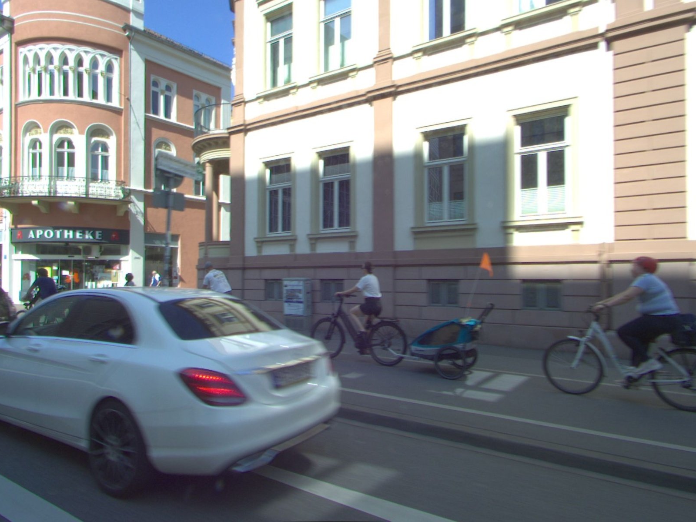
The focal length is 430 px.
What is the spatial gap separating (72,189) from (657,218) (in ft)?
77.1

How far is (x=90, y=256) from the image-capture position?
2159 centimetres

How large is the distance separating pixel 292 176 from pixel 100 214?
1413 cm

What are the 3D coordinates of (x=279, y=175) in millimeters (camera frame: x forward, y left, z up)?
(12872, 2086, 2479)

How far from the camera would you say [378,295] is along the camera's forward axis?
7287 mm

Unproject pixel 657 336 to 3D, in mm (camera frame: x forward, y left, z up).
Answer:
(5056, -3555, -842)

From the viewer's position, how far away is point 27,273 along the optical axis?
21.4 m

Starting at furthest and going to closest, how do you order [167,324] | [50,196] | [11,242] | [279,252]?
[11,242] > [50,196] > [279,252] > [167,324]

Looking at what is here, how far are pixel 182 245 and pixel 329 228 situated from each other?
50.4 ft

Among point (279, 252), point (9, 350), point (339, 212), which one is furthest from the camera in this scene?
point (279, 252)

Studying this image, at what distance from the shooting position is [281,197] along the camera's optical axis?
41.2 feet

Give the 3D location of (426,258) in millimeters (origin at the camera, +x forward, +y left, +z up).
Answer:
(10057, -1836, 61)

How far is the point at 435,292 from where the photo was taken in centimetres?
1004

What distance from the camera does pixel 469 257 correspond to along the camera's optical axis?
9.56m

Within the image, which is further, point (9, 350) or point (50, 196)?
point (50, 196)

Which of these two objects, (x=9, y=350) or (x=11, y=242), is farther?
(x=11, y=242)

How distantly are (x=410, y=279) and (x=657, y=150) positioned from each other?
5.22 meters

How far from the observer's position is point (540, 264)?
29.0 ft

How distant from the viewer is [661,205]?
786 cm

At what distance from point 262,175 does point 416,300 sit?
234 inches

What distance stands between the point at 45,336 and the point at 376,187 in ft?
26.3

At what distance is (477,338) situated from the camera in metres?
6.33

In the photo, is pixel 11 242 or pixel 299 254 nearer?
pixel 299 254
